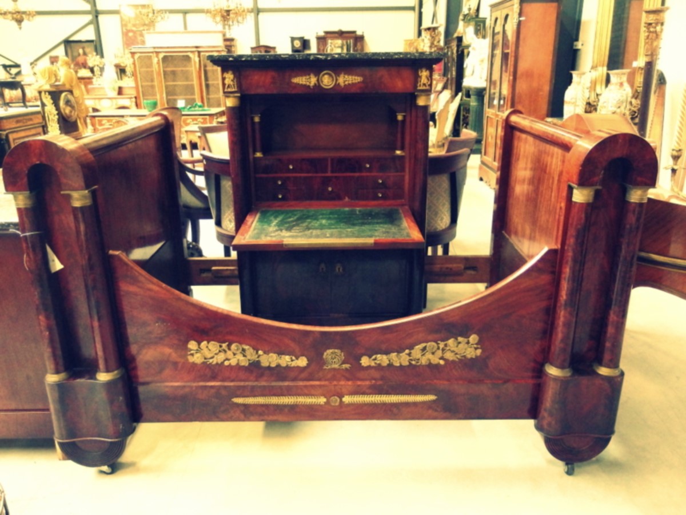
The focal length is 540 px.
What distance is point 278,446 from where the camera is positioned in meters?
1.75

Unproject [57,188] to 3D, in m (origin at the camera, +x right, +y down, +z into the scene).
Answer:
(-0.68, -0.16, 1.29)

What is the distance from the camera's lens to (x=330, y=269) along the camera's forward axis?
229 cm

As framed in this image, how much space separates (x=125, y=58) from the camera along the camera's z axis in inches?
450

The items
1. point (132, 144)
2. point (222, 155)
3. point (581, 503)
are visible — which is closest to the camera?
point (581, 503)

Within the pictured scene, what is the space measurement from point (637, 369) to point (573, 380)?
92cm

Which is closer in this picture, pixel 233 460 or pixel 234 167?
pixel 233 460

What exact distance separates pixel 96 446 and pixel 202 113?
6847 mm

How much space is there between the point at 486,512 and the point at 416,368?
0.42 m

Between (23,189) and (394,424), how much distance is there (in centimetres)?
132

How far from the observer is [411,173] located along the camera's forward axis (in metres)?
2.28

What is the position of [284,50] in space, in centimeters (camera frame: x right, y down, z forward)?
(-136, -486, 1273)

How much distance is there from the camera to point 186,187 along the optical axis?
296 centimetres

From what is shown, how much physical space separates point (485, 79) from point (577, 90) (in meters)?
2.91

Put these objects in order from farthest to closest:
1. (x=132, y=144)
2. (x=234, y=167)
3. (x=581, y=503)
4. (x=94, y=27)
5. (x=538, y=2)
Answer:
(x=94, y=27) > (x=538, y=2) > (x=234, y=167) > (x=132, y=144) > (x=581, y=503)

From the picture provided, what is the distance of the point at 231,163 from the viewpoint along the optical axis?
2.22m

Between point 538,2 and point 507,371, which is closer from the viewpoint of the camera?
point 507,371

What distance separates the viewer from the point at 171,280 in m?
2.21

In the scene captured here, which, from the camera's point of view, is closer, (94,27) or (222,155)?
(222,155)

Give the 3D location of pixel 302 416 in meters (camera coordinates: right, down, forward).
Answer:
(-0.12, 0.45, 1.55)

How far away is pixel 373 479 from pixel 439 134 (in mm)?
2894

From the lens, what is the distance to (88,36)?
12.6 m

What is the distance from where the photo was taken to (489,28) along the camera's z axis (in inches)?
231
